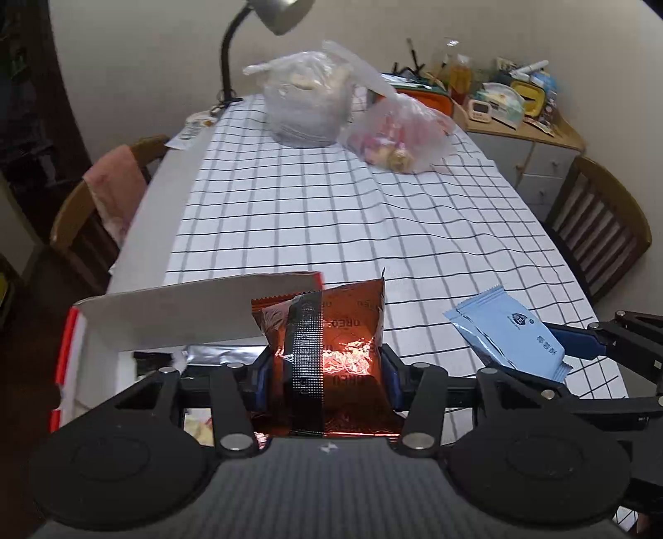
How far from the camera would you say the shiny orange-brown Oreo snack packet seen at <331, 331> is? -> About 12.3 centimeters
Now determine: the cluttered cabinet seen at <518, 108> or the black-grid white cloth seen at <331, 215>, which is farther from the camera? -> The cluttered cabinet
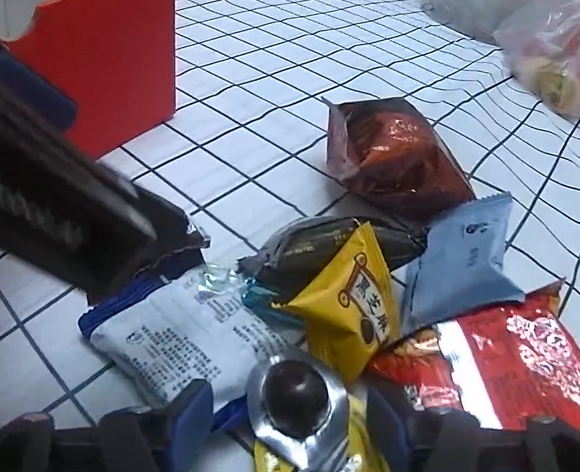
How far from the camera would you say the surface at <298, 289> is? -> About 18.9 centimeters
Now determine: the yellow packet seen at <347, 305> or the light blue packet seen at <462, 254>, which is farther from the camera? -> The light blue packet
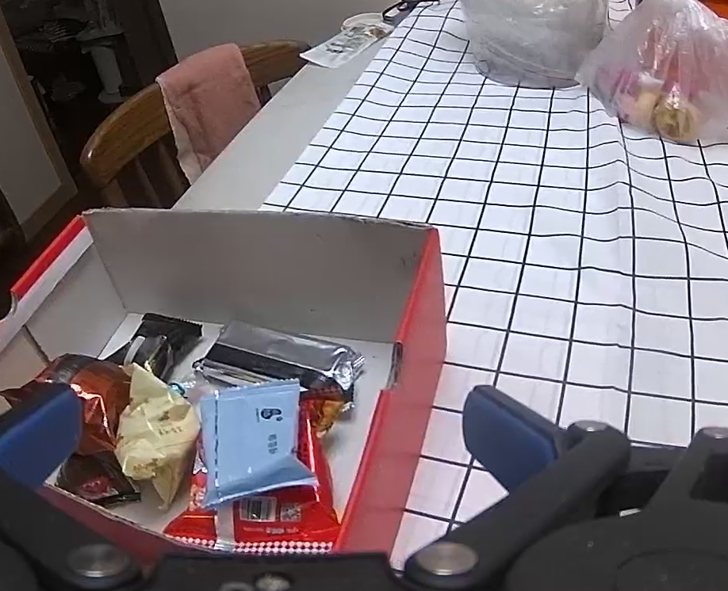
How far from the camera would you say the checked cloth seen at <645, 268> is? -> About 43.9 centimeters
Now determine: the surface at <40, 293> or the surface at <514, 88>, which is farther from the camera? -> The surface at <514, 88>
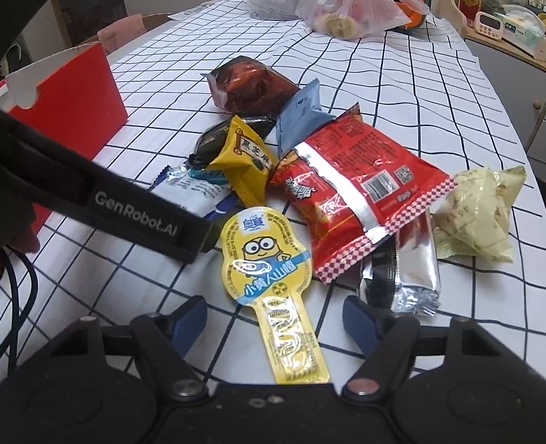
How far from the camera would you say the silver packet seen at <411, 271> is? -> About 15.1 centimeters
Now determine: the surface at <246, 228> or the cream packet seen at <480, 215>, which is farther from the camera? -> The surface at <246, 228>
